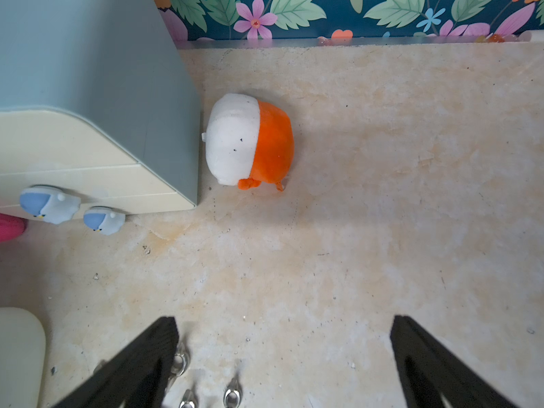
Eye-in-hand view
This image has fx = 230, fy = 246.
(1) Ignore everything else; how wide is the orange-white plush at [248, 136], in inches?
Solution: roughly 3.6 in
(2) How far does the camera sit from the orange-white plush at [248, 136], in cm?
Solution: roughly 21.2 cm
